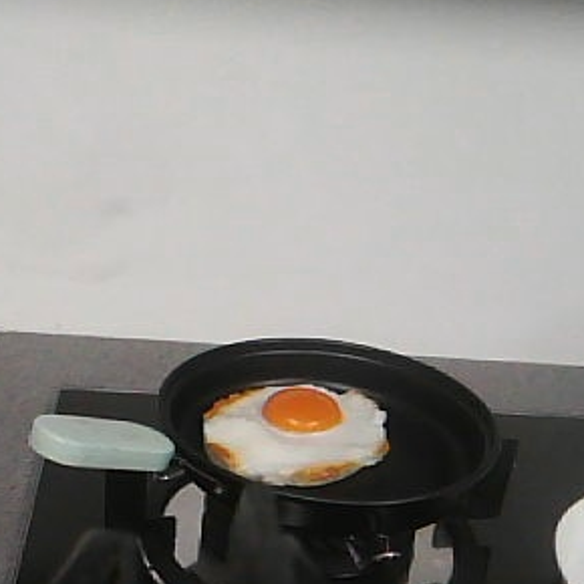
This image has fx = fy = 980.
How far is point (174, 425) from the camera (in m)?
0.48
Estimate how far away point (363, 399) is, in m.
0.53
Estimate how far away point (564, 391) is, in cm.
74.8
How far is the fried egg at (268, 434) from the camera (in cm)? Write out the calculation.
Physical span: about 9.2 cm
Edges: (204, 434), (385, 434)
Apparent span = 385 - 204 = 181 px
Distance from the camera = focal length * physical span / apparent span = 980 * 9.2 / 181 = 49.8 cm
